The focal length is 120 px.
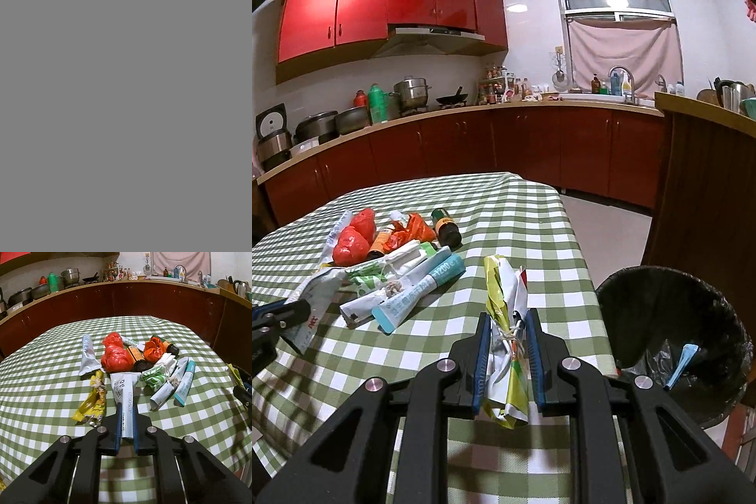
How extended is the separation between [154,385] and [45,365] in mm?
261

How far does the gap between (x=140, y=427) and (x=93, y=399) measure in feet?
0.30

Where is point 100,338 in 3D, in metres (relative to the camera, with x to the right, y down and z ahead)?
(-0.071, -0.107, 0.311)

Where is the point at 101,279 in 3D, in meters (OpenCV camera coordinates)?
(-0.474, -1.830, 1.642)

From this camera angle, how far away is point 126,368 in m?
0.18

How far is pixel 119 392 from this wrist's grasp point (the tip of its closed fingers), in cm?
2.1

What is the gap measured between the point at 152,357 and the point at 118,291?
6.348 ft

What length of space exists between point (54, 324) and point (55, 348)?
1074mm

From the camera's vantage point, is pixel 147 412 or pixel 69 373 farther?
pixel 69 373

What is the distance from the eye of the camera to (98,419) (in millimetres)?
142

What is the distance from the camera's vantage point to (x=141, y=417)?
0.307 ft

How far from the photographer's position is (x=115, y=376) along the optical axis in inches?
6.04

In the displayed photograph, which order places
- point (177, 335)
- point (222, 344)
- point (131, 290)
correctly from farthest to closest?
point (131, 290) > point (222, 344) > point (177, 335)

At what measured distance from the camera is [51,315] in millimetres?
968

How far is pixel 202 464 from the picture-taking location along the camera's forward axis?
0.04 m

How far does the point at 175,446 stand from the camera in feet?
0.21

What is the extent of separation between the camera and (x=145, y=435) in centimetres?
7.3

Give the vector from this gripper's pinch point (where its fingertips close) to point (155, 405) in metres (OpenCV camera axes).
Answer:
(0.037, 0.002, 0.020)

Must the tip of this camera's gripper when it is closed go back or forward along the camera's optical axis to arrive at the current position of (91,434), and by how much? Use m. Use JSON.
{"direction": "back", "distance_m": 0.059}

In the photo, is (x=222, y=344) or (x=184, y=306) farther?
(x=184, y=306)

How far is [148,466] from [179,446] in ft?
0.22

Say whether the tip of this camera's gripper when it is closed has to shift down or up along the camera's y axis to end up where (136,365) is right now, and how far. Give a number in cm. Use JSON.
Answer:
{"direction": "up", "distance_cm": 5.4}

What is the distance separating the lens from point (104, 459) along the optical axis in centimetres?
11.4

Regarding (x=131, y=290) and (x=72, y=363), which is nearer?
(x=72, y=363)

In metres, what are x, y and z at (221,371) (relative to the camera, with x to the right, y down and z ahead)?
(0.201, -0.014, 0.193)

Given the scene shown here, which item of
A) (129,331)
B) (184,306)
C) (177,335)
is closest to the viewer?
(177,335)

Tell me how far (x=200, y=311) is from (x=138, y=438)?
70.60 inches
